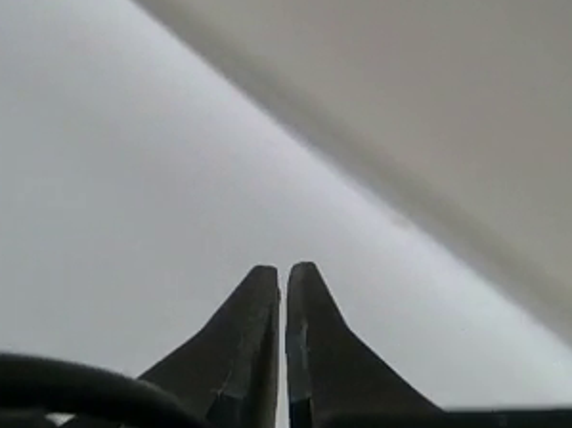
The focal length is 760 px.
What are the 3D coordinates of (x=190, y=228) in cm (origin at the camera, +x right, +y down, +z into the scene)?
(-6.8, 1.0, 54.7)

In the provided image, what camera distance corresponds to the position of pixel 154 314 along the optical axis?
512mm

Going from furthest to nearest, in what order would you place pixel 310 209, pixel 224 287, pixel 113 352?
pixel 310 209
pixel 224 287
pixel 113 352

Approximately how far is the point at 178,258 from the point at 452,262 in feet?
0.698

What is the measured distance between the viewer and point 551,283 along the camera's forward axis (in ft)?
1.935

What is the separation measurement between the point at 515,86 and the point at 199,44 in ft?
0.882

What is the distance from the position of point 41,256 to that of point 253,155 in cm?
17.5

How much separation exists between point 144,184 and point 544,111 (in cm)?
28.3

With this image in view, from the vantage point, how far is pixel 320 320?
0.370 ft

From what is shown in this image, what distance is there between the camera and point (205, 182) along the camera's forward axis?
1.864 feet

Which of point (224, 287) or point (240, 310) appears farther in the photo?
point (224, 287)

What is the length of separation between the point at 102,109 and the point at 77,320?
0.167m

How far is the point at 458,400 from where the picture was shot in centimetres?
53.8

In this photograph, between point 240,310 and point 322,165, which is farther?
point 322,165

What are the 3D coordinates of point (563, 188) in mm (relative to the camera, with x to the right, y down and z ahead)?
(193, -18, 519)

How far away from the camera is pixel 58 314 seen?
0.495 meters

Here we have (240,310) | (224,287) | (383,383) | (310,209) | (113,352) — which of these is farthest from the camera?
(310,209)

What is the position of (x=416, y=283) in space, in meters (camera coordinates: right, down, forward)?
(0.099, 0.053, 0.573)

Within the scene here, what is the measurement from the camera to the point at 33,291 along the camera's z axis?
49.9cm

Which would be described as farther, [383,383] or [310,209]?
[310,209]

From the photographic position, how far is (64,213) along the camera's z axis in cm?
52.9

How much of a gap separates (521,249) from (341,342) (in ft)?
1.688

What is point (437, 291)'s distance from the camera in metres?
0.576
